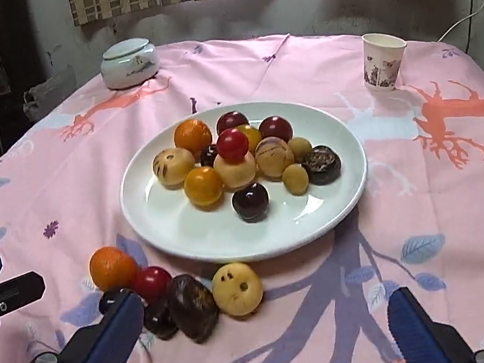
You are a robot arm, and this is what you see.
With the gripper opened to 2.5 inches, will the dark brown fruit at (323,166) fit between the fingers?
Yes.

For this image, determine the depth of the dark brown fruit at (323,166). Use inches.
Maybe 12.7 inches.

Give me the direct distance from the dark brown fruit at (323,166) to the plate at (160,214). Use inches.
Around 6.8 inches, point to point.

